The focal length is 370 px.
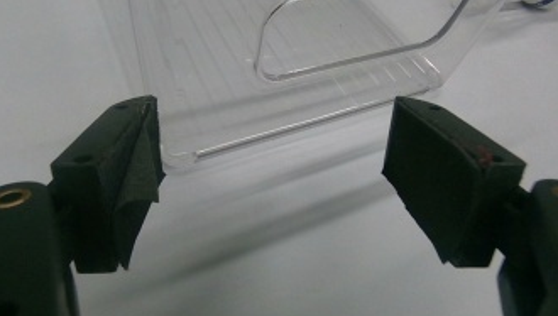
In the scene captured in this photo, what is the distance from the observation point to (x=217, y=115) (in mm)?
162

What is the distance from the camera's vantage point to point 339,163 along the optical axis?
16.1 centimetres

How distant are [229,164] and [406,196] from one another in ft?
0.24

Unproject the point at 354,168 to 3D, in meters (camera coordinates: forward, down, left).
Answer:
(0.161, 0.004, -0.032)

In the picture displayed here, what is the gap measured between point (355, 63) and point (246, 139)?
3.06 inches

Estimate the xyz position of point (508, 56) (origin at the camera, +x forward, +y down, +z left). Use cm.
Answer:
(22.9, -6.2, -13.9)

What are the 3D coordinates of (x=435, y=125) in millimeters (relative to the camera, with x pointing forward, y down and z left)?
(89, -8, -37)

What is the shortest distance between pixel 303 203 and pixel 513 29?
0.671 feet

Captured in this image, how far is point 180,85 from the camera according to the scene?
6.59 inches

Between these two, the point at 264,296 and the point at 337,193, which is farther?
the point at 337,193

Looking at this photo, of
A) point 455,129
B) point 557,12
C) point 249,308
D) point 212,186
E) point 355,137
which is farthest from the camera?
point 557,12

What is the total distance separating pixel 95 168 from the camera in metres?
0.07

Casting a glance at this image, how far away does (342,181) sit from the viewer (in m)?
0.16

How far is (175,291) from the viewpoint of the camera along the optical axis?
119 millimetres

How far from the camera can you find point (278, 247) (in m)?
0.14

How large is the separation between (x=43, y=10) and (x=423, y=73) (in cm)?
20.5

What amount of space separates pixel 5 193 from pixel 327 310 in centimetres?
10.0

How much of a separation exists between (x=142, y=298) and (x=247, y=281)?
0.03 metres

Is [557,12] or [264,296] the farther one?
[557,12]

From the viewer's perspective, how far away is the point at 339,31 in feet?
0.69

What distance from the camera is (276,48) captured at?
0.635 ft

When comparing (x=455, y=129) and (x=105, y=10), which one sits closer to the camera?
(x=455, y=129)

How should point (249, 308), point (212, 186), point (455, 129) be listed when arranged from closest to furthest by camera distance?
point (455, 129) < point (249, 308) < point (212, 186)
